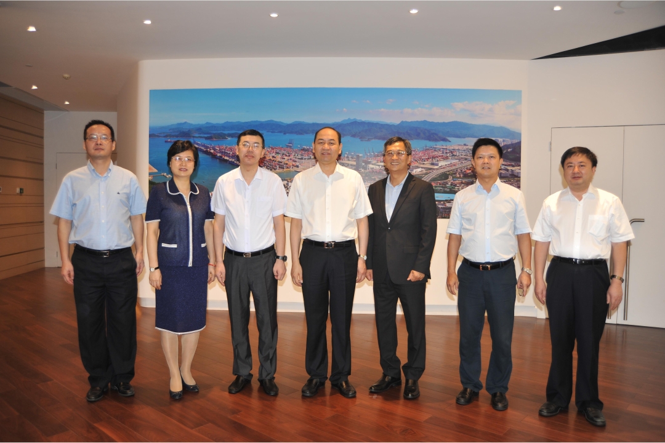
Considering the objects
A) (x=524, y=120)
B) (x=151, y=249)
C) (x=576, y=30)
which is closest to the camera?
(x=151, y=249)

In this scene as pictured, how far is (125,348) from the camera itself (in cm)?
331

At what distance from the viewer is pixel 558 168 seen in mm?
5793

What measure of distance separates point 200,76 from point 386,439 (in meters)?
5.16

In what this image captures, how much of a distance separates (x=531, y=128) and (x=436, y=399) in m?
4.12

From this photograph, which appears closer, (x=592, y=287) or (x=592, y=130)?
(x=592, y=287)

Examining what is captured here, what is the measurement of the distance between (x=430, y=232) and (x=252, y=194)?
51.7 inches

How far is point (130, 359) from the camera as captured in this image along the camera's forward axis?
10.9 feet

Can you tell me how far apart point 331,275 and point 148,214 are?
54.0 inches

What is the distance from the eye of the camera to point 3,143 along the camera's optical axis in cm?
829

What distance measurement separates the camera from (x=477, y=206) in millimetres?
3174

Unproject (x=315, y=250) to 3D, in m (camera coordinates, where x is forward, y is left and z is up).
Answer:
(3.26, 0.12, -0.21)

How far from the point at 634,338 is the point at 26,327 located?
6821 mm

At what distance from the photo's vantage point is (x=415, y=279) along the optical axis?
3205mm

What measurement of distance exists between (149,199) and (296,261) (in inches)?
44.4

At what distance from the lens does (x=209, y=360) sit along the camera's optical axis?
4.04 metres

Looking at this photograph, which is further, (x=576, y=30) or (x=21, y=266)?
(x=21, y=266)

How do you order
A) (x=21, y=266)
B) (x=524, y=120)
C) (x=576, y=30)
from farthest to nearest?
(x=21, y=266) → (x=524, y=120) → (x=576, y=30)

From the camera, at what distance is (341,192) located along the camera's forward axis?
3.25 metres

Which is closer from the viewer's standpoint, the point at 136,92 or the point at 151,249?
the point at 151,249

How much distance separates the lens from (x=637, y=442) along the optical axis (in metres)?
2.62

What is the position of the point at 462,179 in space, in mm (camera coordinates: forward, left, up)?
(6012, -1723, 552)

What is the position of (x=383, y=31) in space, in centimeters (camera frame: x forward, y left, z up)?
(500, -56, 211)
